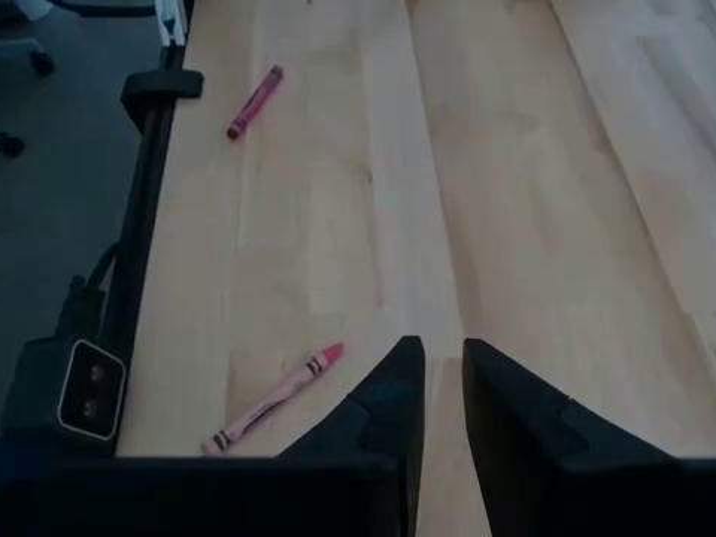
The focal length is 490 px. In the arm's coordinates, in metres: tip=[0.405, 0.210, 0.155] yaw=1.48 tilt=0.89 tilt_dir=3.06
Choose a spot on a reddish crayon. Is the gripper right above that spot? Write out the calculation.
Reddish crayon: pixel (276, 399)
Where the gripper would land: (422, 471)
Error right in the picture ≈ -0.081 m
Error up in the picture ≈ 0.036 m
Picture right, in the arm's axes = (cos(yaw), sin(yaw)) = (cos(1.48), sin(1.48)) = (0.091, 0.996)
Picture up, in the arm's axes = (-sin(yaw), cos(yaw)) = (-0.996, 0.091)
Move = error right × picture right + error up × picture up = -0.081 × (0.091, 0.996) + 0.036 × (-0.996, 0.091) = (-0.043, -0.077) m
Goal = tip + move = (0.405, 0.210) + (-0.043, -0.077) = (0.362, 0.133) m
Length of the move = √((-0.043)² + (-0.077)²) = 0.088 m
Lined up (within 0.02 m)? 0.088 ≥ 0.02, so no
